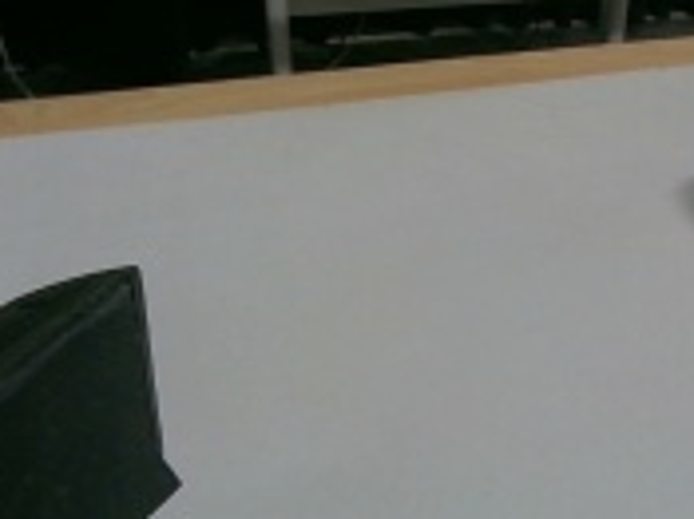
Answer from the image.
<question>what depth is the point at (x=442, y=497) at
In inches, please.</question>
<answer>Roughly 9.1 in from the viewpoint.</answer>
<question>what depth is the point at (x=128, y=13) at
In inches, please.</question>
<answer>Roughly 67.4 in from the viewpoint.</answer>
<question>what depth is the point at (x=93, y=414) at
In inches, please.</question>
<answer>Roughly 3.2 in from the viewpoint.</answer>
